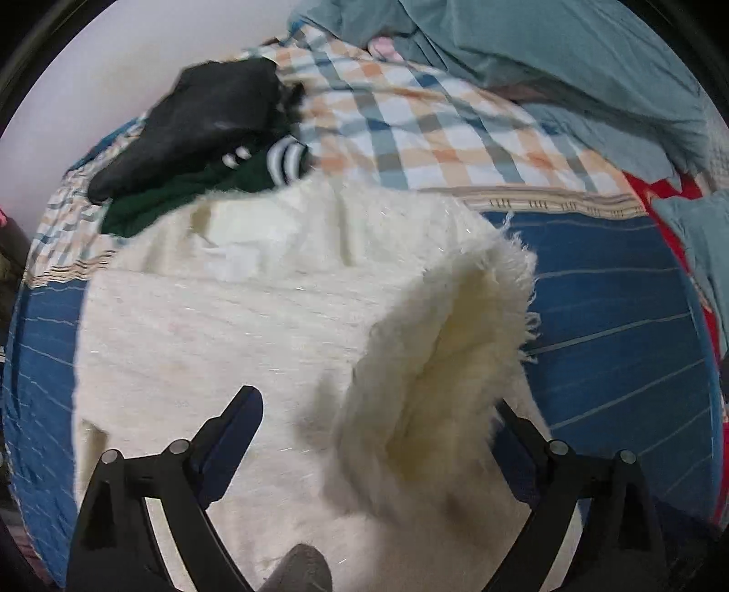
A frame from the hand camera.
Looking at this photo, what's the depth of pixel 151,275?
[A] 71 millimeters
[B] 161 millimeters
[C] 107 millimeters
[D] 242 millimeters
[D] 242 millimeters
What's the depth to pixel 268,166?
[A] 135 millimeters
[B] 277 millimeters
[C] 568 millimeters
[B] 277 millimeters
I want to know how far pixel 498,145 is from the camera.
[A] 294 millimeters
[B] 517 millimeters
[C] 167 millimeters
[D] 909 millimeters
[A] 294 millimeters
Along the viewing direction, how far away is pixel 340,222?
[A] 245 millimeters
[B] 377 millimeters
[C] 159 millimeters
[A] 245 millimeters
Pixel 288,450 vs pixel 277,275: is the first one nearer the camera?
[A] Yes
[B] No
[A] Yes
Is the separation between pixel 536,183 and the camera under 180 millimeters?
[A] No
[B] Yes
[A] No
